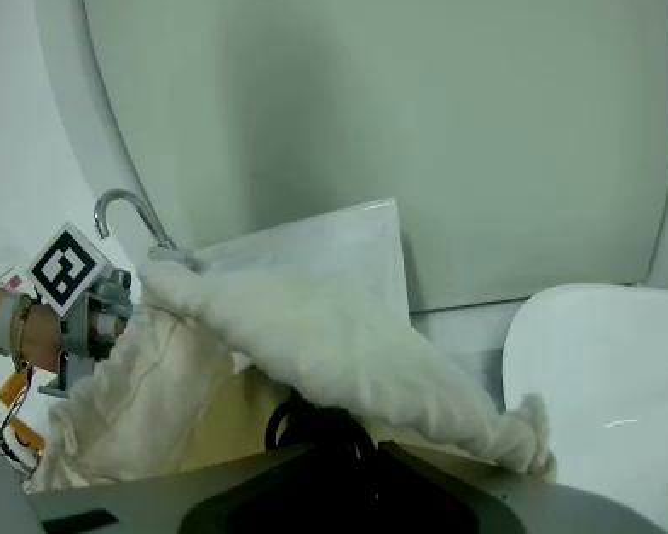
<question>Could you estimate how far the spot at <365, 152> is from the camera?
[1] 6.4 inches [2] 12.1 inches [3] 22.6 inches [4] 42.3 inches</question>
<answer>3</answer>
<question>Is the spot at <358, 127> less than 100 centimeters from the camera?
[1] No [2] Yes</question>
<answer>2</answer>
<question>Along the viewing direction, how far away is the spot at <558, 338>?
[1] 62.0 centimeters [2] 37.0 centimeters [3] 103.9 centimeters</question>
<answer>2</answer>
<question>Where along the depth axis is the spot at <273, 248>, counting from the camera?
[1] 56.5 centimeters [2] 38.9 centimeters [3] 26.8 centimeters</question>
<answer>1</answer>
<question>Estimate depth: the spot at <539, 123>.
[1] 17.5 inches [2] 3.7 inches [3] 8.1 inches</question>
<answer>1</answer>
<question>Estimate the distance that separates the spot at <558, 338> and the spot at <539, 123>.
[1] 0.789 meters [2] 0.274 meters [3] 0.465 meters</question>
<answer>3</answer>
